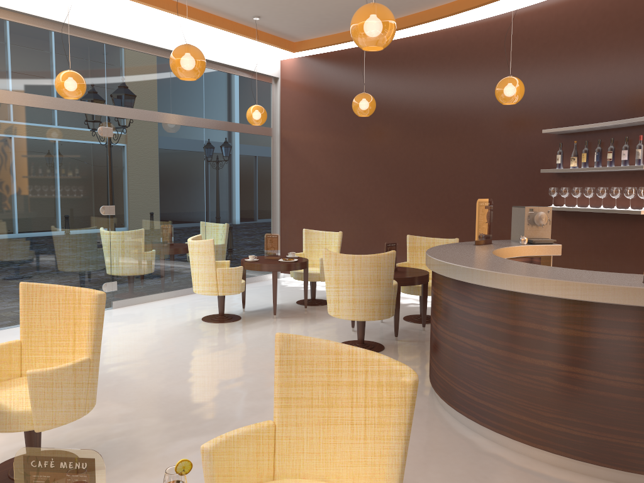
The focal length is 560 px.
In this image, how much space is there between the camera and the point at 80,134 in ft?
22.4

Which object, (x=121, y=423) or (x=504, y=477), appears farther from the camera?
(x=121, y=423)

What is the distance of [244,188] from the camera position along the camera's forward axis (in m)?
9.22

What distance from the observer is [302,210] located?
9.55 metres

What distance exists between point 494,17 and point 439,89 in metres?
1.15

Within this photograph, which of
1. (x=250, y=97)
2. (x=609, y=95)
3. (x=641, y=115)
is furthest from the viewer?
(x=250, y=97)

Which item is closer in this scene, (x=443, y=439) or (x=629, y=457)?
(x=629, y=457)

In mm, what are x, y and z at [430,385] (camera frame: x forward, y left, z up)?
(4557, -886, -1174)

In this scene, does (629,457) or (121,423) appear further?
(121,423)

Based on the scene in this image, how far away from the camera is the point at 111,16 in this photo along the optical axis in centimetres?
698

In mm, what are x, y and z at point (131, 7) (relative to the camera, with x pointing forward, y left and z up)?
(7114, 2427, 2980)

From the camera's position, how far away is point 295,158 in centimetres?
956

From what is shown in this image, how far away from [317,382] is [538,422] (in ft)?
5.69

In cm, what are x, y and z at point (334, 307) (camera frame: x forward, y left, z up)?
(540, -12, -64)

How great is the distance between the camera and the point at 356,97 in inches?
270

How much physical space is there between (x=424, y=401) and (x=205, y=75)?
20.1 feet

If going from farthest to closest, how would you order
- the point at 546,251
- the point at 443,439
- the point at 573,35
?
the point at 573,35
the point at 546,251
the point at 443,439

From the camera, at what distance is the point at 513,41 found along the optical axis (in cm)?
689

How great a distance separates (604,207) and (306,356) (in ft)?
16.0

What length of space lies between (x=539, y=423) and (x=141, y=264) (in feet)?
19.2

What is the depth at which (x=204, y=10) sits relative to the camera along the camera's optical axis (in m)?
7.58

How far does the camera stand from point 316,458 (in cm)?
217

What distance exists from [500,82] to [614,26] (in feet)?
4.19
